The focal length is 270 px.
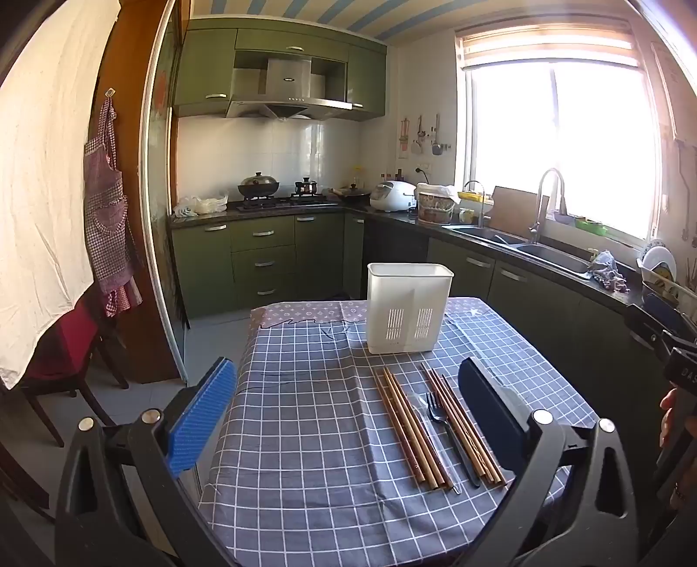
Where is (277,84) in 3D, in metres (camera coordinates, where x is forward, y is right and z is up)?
(1.602, -0.532, 1.561)

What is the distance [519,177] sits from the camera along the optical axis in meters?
1.369

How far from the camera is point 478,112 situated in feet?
4.891

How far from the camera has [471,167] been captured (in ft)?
5.516

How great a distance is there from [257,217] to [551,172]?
6.203 feet

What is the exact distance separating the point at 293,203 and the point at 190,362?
1377 millimetres

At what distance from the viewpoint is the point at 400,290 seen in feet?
1.426

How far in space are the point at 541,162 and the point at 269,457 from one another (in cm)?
185.9

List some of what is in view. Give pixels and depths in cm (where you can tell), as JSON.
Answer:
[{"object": "wok", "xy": [258, 186], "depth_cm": 177.8}, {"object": "blue checked cloth", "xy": [305, 436], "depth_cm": 31.2}, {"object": "white slotted utensil holder", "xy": [407, 308], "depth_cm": 44.9}, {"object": "black plastic fork", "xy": [449, 434], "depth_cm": 31.0}, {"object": "red chair", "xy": [65, 349]}]

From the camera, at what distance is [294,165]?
2.211m

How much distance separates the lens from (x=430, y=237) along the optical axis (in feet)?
4.288

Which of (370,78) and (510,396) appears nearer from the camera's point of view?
(510,396)

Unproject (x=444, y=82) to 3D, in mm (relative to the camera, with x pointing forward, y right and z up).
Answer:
(1499, 746, 1542)

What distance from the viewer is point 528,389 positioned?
1.221 feet

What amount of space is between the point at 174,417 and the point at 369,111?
2458 millimetres

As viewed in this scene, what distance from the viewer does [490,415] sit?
0.076m

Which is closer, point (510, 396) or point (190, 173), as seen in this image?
point (510, 396)

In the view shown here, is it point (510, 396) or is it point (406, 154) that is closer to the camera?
point (510, 396)
